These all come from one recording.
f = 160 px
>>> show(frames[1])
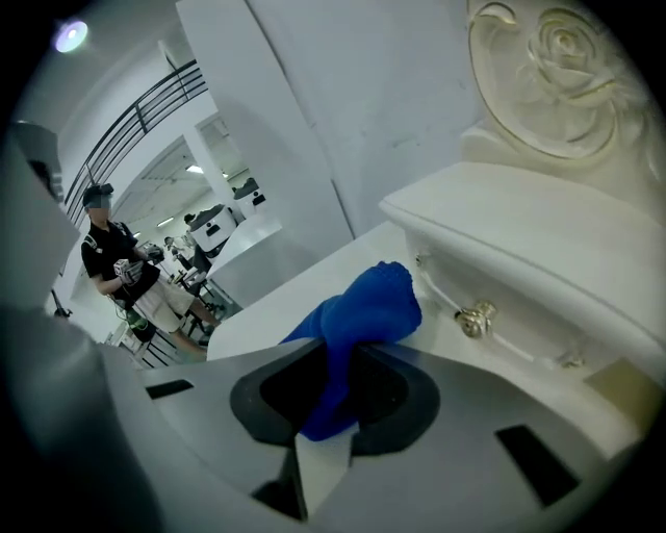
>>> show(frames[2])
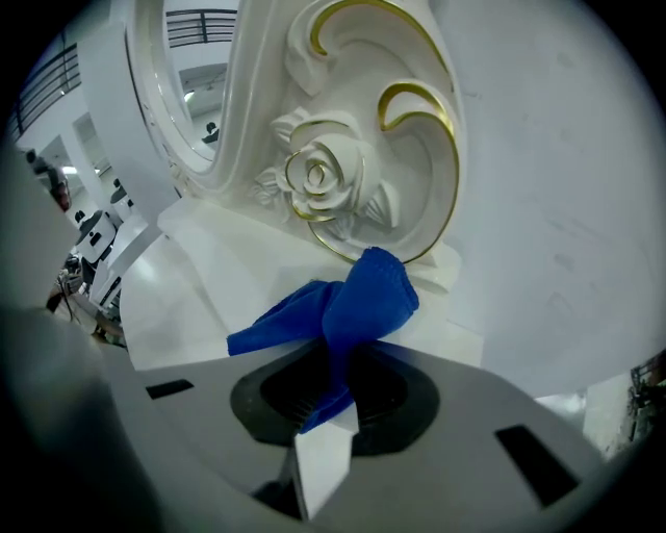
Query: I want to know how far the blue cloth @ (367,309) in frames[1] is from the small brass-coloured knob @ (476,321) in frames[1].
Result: Best guess: 68 mm.
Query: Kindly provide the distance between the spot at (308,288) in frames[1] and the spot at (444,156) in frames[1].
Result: About 271 mm, straight-line.
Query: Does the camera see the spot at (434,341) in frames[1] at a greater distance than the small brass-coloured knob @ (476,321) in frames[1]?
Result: Yes.
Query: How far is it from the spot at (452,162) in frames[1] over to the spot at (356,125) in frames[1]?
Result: 232 mm
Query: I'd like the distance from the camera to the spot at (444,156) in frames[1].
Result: The spot at (444,156) in frames[1] sits about 166 mm away.
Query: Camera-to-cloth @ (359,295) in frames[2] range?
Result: 103 mm or so.
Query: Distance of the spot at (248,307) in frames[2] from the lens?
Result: Somewhere near 153 mm.
